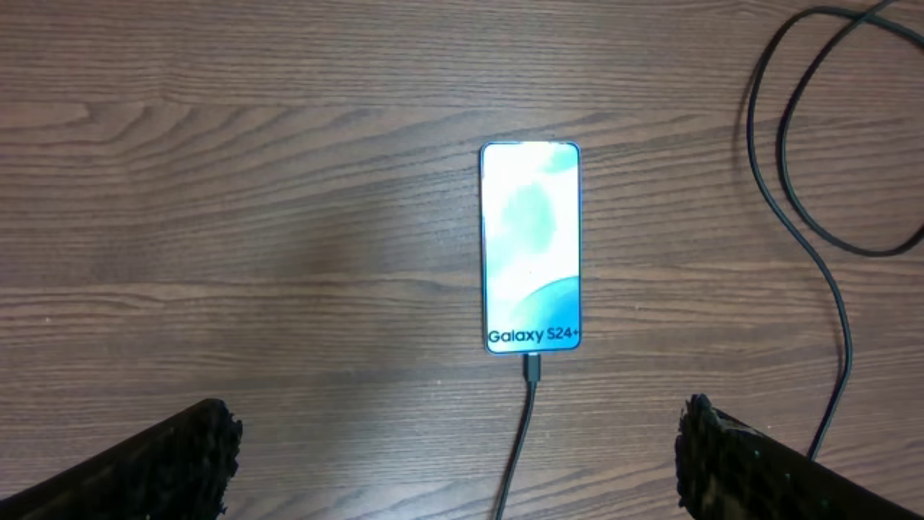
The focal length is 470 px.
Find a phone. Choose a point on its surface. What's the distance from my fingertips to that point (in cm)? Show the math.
Where the fingertips would meet: pixel (458, 426), depth: about 9.5 cm
Phone: pixel (530, 171), depth: about 34.6 cm
Ahead = object depth - fingertip depth = 34.6 - 9.5 = 25.1 cm
Right of the fingertips: about 5.0 cm
Down from the fingertips: about -10.0 cm
Distance = sqrt(ahead^2 + right^2 + down^2) = sqrt(25.1^2 + 5.0^2 + (-10.0)^2) = 27.5 cm
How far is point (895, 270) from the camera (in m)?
0.406
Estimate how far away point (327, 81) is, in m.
0.333
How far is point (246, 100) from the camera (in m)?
0.327
